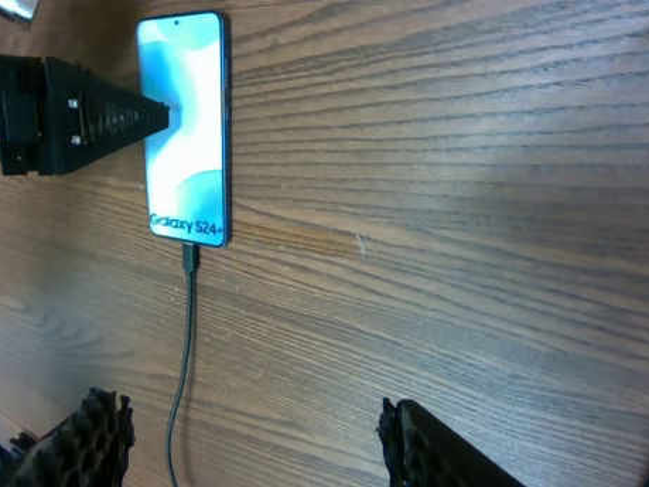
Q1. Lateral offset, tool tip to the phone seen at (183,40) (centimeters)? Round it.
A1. 6 cm left.

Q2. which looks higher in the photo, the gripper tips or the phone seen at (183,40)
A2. The phone seen at (183,40).

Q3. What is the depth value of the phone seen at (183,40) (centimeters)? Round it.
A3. ~31 cm.

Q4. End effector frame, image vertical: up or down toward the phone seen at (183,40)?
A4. Up.

